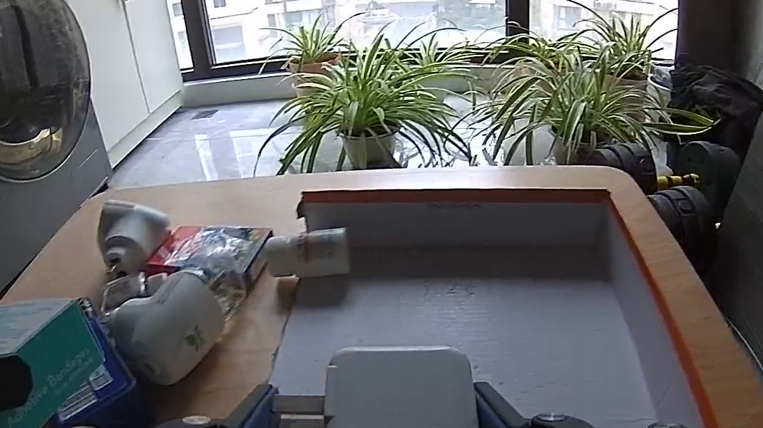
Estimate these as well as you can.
Taking depth into account, the grey tray @ (510, 332) and the white charger @ (399, 421) are 21.1 centimetres apart.
For the small white bottle versus the white charger, the deeper object is the small white bottle.
The real width of the small white bottle is roughly 3.1 centimetres.
Judging from the image, the small white bottle is about 5.8 centimetres long.
